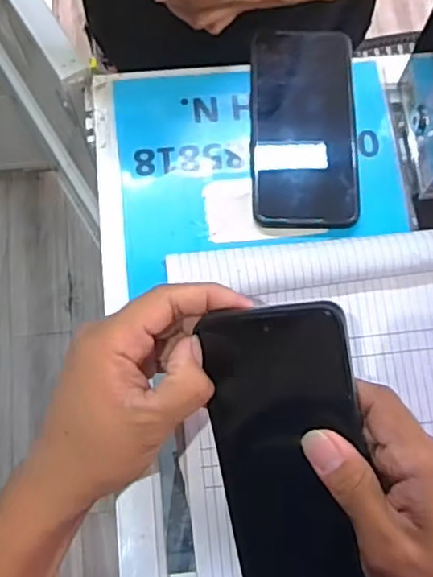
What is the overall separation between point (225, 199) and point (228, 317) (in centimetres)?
15.7

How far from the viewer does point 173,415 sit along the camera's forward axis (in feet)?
0.99

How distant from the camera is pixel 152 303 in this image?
1.034 ft

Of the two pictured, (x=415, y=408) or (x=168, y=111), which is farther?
(x=168, y=111)

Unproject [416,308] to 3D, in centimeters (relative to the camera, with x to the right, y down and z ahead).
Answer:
(14.0, 1.4, 42.2)

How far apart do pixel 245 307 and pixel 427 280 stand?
0.17 m

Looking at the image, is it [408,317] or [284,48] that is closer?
[408,317]

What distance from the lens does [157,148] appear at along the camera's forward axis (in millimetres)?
471

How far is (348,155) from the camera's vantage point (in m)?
0.46

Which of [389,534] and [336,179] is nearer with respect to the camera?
[389,534]

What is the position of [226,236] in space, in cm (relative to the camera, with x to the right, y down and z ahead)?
(0.8, -3.8, 45.0)

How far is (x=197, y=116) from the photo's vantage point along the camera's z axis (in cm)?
48.0

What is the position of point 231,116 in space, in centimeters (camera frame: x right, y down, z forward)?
(1.2, -13.4, 48.1)

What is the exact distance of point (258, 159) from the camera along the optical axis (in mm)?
459

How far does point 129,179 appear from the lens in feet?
1.51

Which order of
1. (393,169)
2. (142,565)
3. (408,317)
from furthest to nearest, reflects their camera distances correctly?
(393,169) > (408,317) > (142,565)

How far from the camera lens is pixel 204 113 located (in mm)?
480

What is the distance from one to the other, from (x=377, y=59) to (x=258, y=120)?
11.5 centimetres

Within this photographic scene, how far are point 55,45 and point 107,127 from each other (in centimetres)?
8.4

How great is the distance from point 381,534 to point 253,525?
83mm

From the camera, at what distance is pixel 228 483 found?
34.0cm

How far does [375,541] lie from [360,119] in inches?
12.46

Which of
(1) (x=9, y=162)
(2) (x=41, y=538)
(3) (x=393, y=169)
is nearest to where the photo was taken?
(2) (x=41, y=538)
